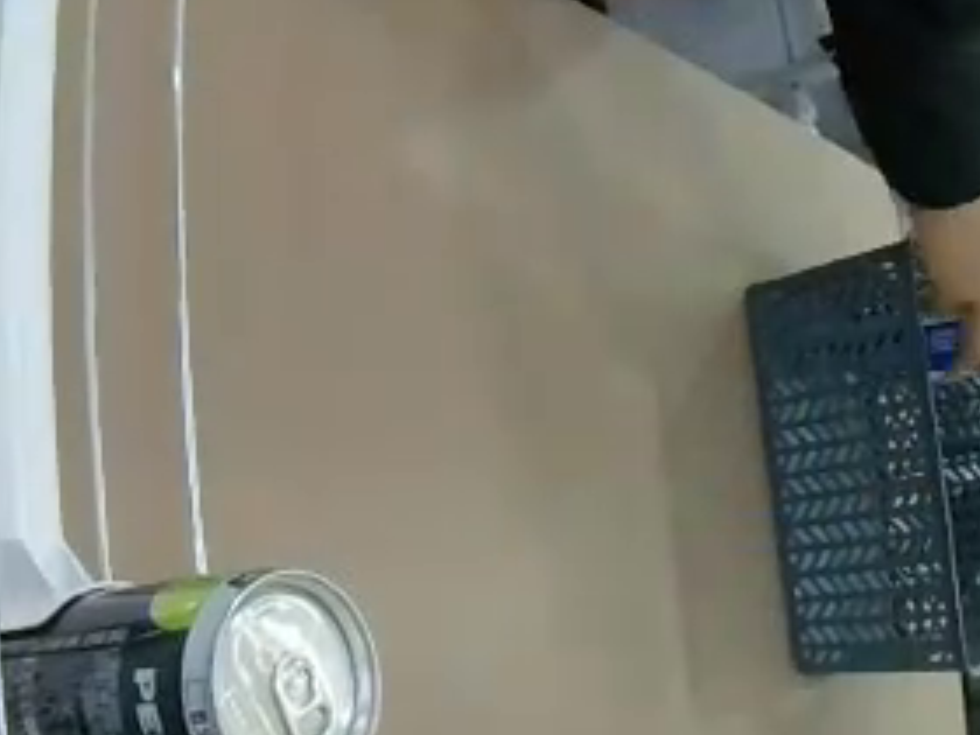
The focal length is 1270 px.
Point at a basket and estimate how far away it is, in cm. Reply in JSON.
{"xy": [894, 467], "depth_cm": 83.5}
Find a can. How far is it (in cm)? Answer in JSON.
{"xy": [187, 687], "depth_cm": 27.0}
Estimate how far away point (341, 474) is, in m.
0.518
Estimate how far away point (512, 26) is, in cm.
66.0
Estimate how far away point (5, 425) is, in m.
0.373
